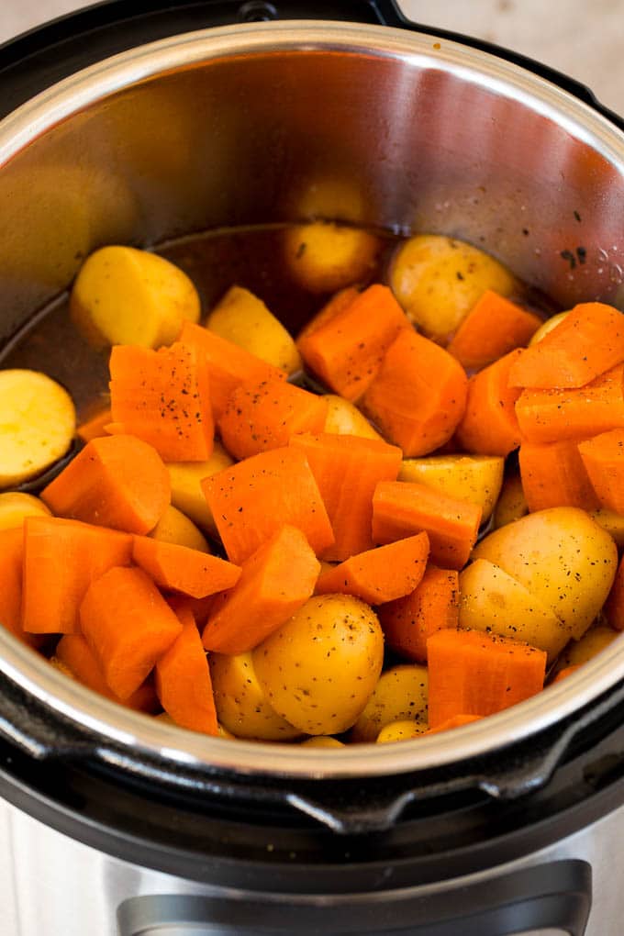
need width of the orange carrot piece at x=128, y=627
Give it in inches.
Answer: 1.2 inches.
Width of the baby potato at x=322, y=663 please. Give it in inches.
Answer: 1.8 inches.
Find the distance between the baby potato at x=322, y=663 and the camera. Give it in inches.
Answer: 19.8 inches.
